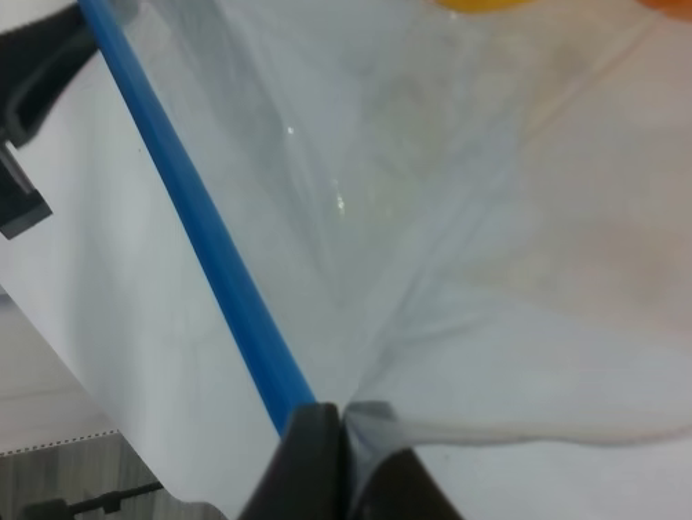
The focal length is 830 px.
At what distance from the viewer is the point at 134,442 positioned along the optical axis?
0.504 metres

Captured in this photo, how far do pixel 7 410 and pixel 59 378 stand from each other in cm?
7.0

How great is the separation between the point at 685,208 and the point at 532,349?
0.232ft

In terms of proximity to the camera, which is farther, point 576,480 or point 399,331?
point 399,331

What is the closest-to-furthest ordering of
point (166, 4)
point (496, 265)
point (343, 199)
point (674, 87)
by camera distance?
point (674, 87), point (496, 265), point (343, 199), point (166, 4)

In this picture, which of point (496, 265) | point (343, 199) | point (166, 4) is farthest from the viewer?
point (166, 4)

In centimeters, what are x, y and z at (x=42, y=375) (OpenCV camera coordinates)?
(-36.0, 13.7, 97.5)

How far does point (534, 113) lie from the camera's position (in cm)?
27.2

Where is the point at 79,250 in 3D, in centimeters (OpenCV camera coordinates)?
(-18.0, -0.7, 55.5)

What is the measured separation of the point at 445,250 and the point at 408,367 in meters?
0.048

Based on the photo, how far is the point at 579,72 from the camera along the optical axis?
0.257 metres

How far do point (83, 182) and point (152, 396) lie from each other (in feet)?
0.512

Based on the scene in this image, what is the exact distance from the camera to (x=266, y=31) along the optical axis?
0.390 meters

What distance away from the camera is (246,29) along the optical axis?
1.319ft

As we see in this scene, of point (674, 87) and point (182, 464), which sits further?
point (182, 464)

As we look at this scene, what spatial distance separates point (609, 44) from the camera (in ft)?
0.818

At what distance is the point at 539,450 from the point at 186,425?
0.235m

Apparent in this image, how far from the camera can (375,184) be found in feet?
1.115

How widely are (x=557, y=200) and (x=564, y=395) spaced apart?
62 mm

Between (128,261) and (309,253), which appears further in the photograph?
(128,261)

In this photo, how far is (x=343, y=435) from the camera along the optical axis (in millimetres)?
104

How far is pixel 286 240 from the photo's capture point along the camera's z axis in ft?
1.262

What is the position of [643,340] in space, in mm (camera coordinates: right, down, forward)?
(85, 23, 245)
